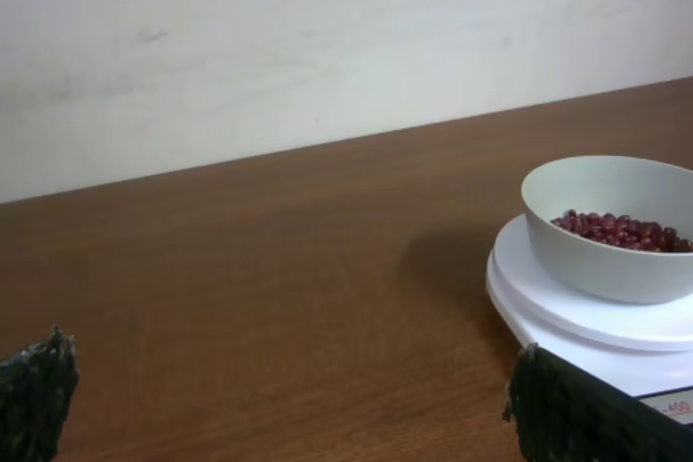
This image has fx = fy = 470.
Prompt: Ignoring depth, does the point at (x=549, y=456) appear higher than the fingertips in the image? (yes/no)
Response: no

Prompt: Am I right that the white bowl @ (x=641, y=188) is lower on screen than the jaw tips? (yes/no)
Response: no

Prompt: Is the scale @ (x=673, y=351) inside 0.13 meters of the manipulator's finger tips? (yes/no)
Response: no

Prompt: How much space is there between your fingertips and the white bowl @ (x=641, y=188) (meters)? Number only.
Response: 0.337

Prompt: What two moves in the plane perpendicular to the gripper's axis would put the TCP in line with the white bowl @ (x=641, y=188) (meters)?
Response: right by 0.240, down by 0.063

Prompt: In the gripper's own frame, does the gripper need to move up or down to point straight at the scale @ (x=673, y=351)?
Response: down

